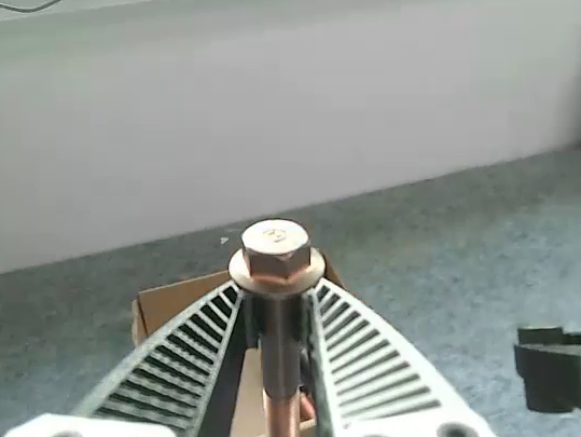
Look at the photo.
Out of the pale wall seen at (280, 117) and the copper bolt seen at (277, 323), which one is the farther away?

the pale wall

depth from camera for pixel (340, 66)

around 50.3cm

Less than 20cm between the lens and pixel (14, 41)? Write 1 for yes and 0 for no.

0

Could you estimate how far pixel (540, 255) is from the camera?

around 46.5cm

